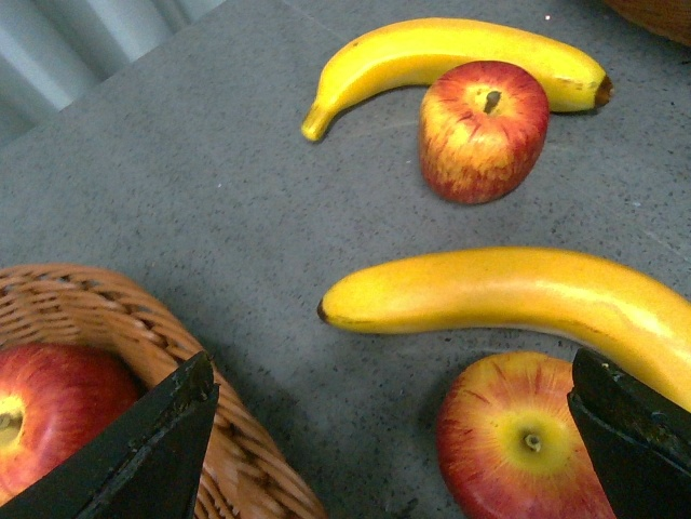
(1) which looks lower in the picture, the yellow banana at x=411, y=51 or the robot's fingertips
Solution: The robot's fingertips are lower in the picture.
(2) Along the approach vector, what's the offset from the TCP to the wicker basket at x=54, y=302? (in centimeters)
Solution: Still 9.8 cm.
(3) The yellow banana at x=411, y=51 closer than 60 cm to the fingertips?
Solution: Yes
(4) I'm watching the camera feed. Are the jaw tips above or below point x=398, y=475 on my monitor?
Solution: In the picture, the jaw tips are above point x=398, y=475.
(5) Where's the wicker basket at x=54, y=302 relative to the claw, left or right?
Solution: Left, judging by the image.
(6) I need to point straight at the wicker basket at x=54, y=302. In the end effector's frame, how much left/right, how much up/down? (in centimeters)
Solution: You'd move 15.4 cm to the left and 5.3 cm down.
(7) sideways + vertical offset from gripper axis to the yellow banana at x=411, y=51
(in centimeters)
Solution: The sideways and vertical offset from the gripper's axis to the yellow banana at x=411, y=51 is 3.6 cm to the right and 5.0 cm up.
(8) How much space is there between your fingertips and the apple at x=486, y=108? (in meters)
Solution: 0.165 m in a straight line.
